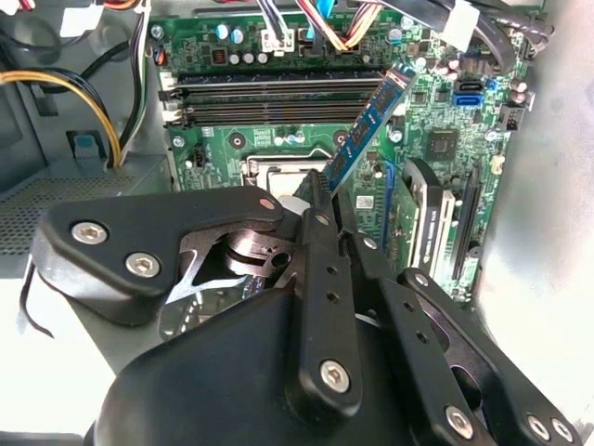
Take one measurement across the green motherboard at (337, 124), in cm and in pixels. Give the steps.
Actual span ≈ 25.6 cm
Edges: (155, 61), (498, 181)
Span in the image = √((498 − 155)² + (181 − 61)²) = 363 px
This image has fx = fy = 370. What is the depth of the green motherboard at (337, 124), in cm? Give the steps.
Depth = focal length × actual span / span in the image = 370 × 25.6 / 363 = 26.1 cm
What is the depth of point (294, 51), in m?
0.231
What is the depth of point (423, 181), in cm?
21.2
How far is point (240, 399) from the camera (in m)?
0.062
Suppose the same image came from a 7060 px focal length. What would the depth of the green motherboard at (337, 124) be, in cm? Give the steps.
Depth = focal length × actual span / span in the image = 7060 × 25.6 / 363 = 497.9 cm
